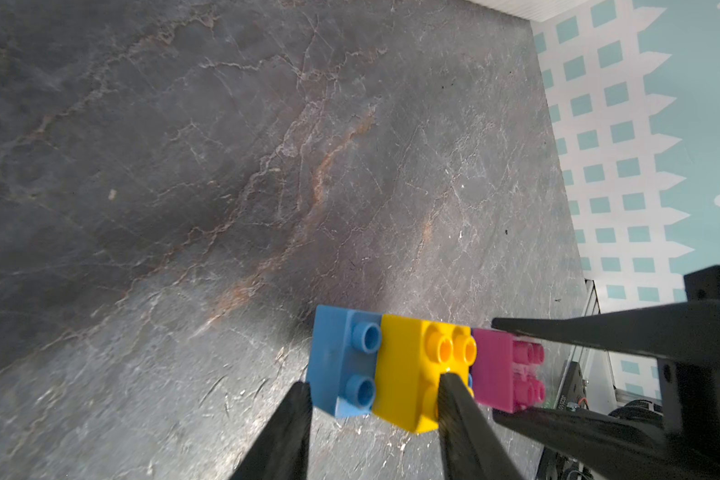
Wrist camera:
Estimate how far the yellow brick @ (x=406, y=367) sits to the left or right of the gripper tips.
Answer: Should be 1.2 cm to the right.
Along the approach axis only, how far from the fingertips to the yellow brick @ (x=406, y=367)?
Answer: That'd be 0.7 cm.
